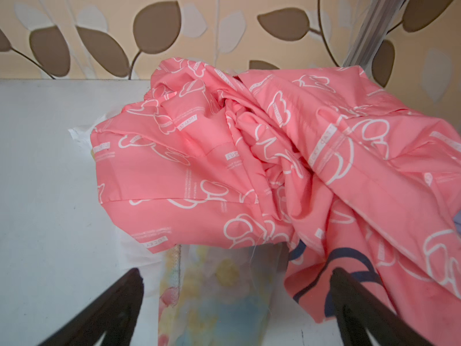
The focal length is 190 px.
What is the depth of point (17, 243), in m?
0.208
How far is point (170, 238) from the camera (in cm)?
17.2
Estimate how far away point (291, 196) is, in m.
0.159
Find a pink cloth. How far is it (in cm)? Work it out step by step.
Pixel: (294, 156)
Opposite edges: (94, 148), (452, 216)
Apparent size = √((452 - 94)² + (216 - 148)²) = 364 px
True size ≈ 31.2 cm
Distance from the camera = focal length × true size / apparent size = 190 × 31.2 / 364 = 16.3 cm
